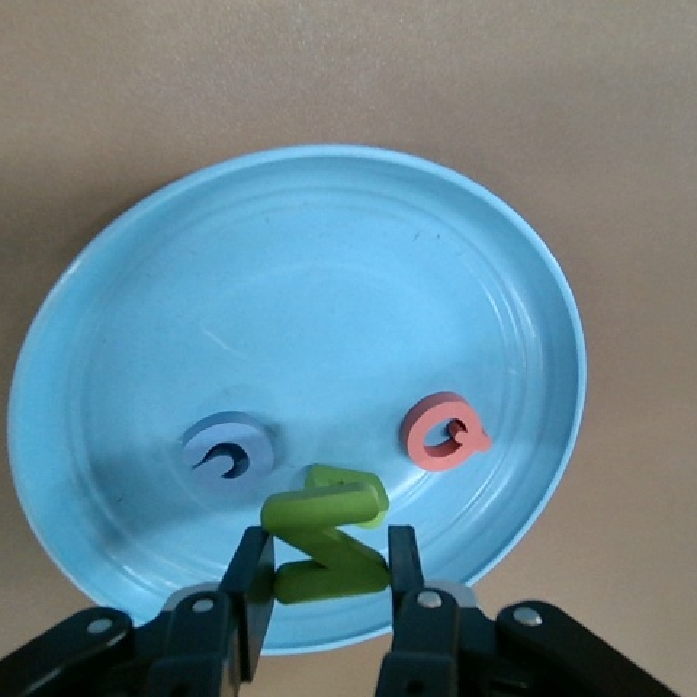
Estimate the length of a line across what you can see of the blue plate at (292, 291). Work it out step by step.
True size ≈ 18.8 cm
Opposite edges: (9, 408), (584, 342)
Size in the image = √((584 − 9)² + (408 − 342)²) = 579 px
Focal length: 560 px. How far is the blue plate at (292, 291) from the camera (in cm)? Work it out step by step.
Distance = focal length × true size ÷ size in the image = 560 × 18.8 ÷ 579 = 18.2 cm
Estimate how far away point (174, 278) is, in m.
0.180
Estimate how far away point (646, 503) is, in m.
0.283
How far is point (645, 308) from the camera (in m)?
0.237
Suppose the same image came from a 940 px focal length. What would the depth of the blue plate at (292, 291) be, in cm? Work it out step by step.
Distance = focal length × true size ÷ size in the image = 940 × 18.8 ÷ 579 = 30.5 cm
